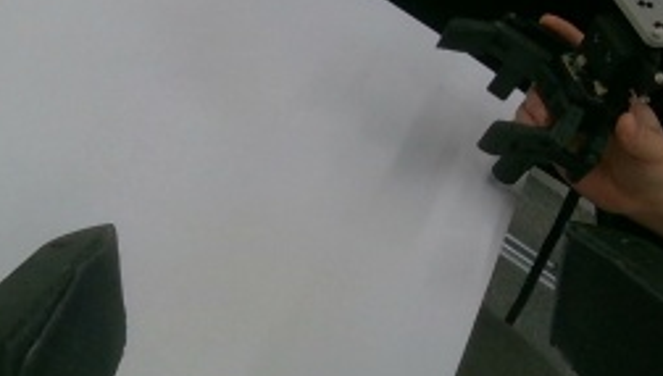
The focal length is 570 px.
Could you tell me how far apart the surface at x=364, y=211 and the surface at x=616, y=280 really are? Reply in plain English.

The distance of the surface at x=364, y=211 from the surface at x=616, y=280 is about 13.4 inches.

How far do you reckon the surface at x=380, y=195 is from the surface at x=409, y=264? Reply in plain English.

Measured in 3D, the distance from the surface at x=380, y=195 to the surface at x=409, y=264 is 2.3 inches.

Now determine: the surface at x=380, y=195 or the surface at x=616, y=280, which is farther from the camera? Reply in plain English.

Of the surface at x=380, y=195 and the surface at x=616, y=280, the one farther from the camera is the surface at x=380, y=195.

Depth reading at the surface at x=377, y=301? Reply in plain English.

Measured from the camera, the surface at x=377, y=301 is 15.0 inches away.

How far away from the viewer does the surface at x=624, y=345 sit? Reply in plain English.

Looking through the camera, the surface at x=624, y=345 is about 3.2 inches away.

